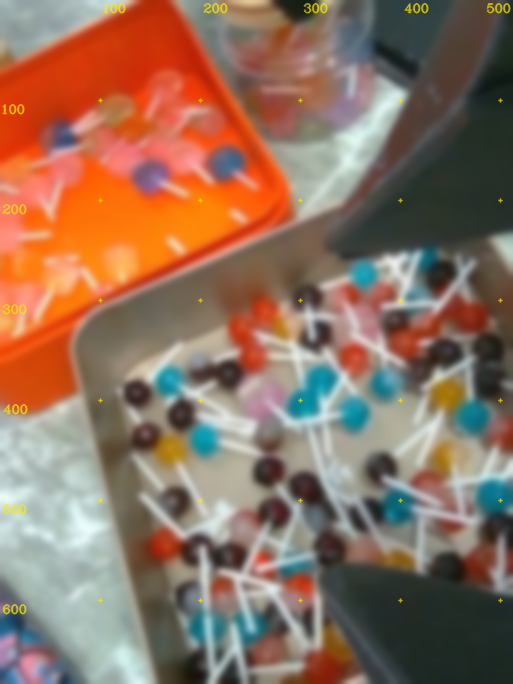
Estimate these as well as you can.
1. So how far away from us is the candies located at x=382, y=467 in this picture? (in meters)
Depth: 0.294 m.
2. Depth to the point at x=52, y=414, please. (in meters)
The point at x=52, y=414 sits about 0.361 m away.
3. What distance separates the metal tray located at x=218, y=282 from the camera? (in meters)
The camera is 0.326 m from the metal tray located at x=218, y=282.
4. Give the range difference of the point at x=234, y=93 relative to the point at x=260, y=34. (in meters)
The gap is 0.059 m.
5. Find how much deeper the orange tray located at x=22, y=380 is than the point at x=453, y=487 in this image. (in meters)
0.045 m.
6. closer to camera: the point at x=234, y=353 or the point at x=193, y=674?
That's the point at x=193, y=674.
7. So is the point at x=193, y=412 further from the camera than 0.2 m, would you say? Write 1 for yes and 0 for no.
1
